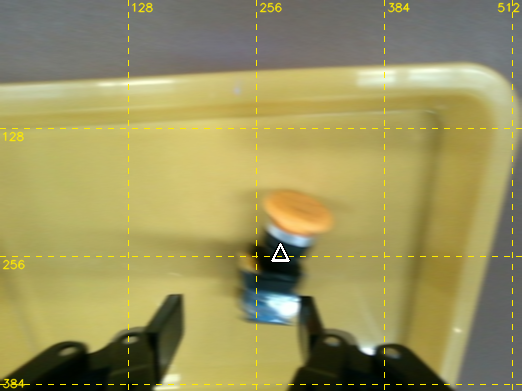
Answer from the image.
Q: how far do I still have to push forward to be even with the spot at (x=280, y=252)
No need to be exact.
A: 0.02 meters
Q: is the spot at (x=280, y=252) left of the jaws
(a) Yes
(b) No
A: (b)
